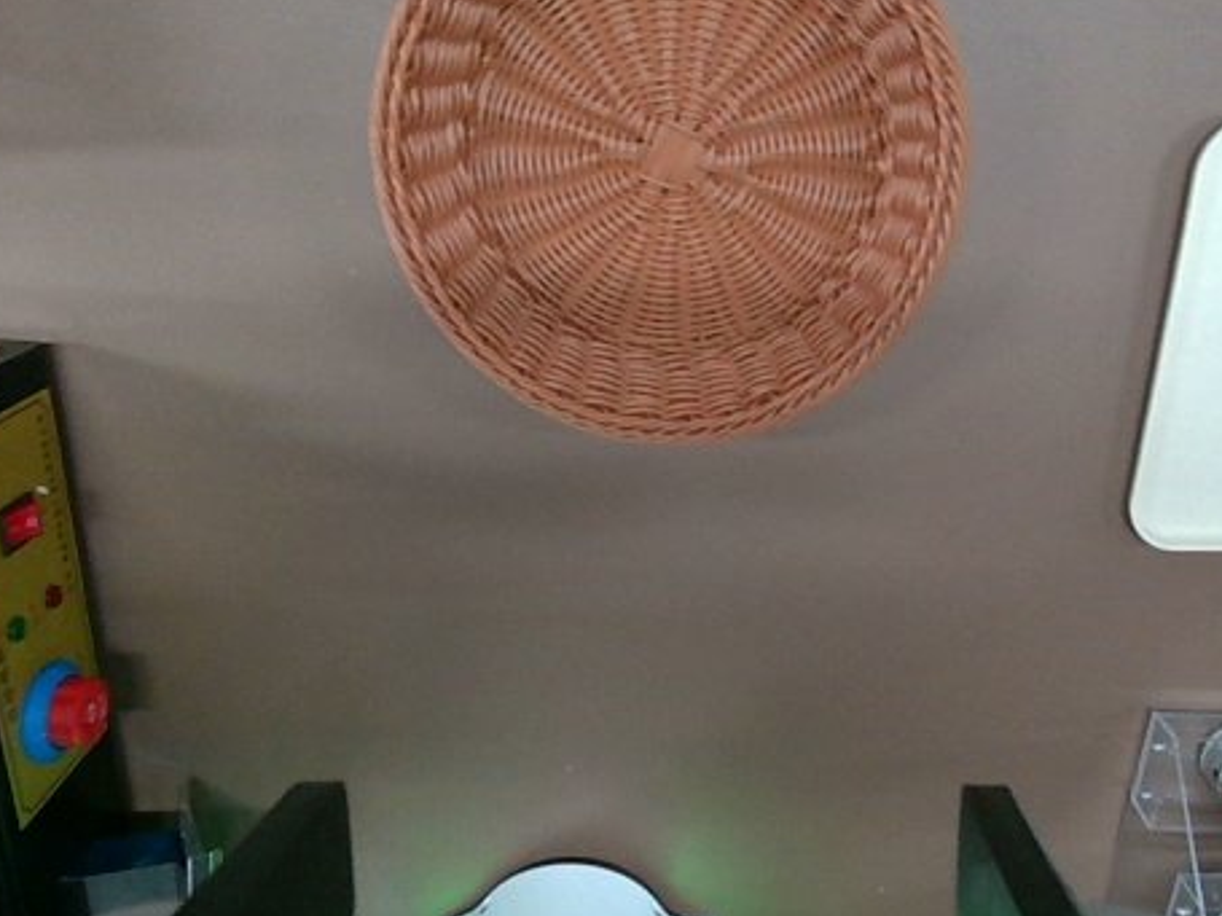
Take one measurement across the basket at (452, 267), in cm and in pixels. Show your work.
True size ≈ 28.9 cm
Opposite edges: (371, 132), (965, 132)
Size in the image = 965 - 371 = 594 px
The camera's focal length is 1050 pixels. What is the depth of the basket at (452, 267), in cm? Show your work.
Distance = focal length × true size / size in the image = 1050 × 28.9 / 594 = 51.1 cm
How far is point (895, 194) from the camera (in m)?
0.552
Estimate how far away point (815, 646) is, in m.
0.686
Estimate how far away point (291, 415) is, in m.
0.608
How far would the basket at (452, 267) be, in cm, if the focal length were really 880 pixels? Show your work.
Distance = focal length × true size / size in the image = 880 × 28.9 / 594 = 42.8 cm
